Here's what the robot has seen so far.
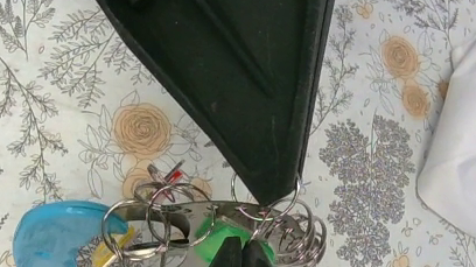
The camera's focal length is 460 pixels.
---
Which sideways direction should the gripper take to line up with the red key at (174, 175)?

left

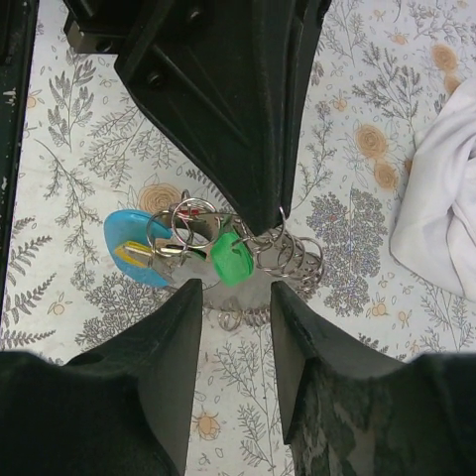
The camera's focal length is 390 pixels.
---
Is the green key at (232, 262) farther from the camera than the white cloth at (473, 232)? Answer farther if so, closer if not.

closer

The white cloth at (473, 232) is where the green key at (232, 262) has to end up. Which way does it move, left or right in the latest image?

right

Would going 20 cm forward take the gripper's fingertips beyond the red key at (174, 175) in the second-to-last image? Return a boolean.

True

